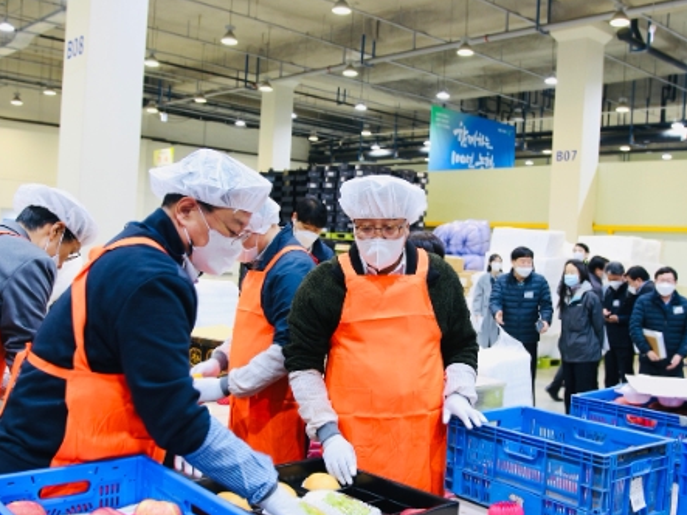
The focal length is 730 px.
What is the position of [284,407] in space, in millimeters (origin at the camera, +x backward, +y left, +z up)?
(-2477, 200, -508)

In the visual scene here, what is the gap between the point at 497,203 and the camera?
44.8 ft

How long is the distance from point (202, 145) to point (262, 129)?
6453 mm

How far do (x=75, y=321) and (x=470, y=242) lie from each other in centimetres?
972

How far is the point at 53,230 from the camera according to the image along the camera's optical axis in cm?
240

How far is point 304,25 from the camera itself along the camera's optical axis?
12921 mm

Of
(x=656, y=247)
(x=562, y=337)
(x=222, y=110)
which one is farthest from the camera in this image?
(x=222, y=110)

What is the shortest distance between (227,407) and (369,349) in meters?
1.39

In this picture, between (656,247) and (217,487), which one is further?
(656,247)

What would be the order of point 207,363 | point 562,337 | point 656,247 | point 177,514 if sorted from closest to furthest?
point 177,514, point 207,363, point 562,337, point 656,247

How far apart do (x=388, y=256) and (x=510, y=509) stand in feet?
2.60

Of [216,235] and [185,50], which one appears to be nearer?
[216,235]

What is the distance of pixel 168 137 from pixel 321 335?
20108 mm

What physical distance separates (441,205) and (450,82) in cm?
327

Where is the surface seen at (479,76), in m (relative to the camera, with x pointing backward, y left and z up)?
(-15.60, -2.91, 3.85)

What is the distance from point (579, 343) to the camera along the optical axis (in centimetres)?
635

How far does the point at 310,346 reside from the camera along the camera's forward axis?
2.11 m

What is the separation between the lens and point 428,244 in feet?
13.8

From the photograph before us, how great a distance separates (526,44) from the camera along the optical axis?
507 inches

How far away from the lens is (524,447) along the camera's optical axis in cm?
193

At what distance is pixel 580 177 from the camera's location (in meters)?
11.4

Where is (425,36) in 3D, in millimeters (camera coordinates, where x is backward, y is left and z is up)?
(-12804, -1436, 3857)

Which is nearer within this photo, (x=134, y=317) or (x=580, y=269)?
(x=134, y=317)
